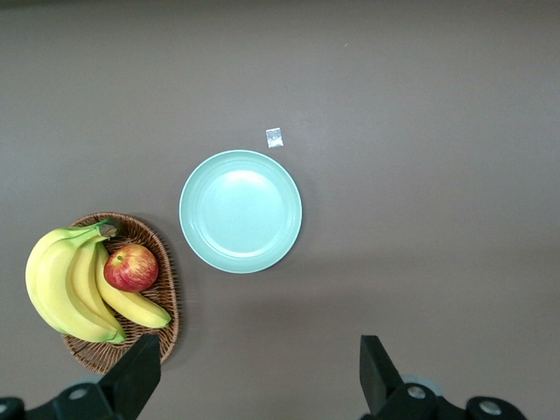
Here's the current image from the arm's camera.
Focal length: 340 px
How far does the camera sit from the point at (485, 251)?
=> Around 54.8 cm
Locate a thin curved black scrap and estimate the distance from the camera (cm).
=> Not visible
Locate the small white scrap with one point.
=> (275, 137)
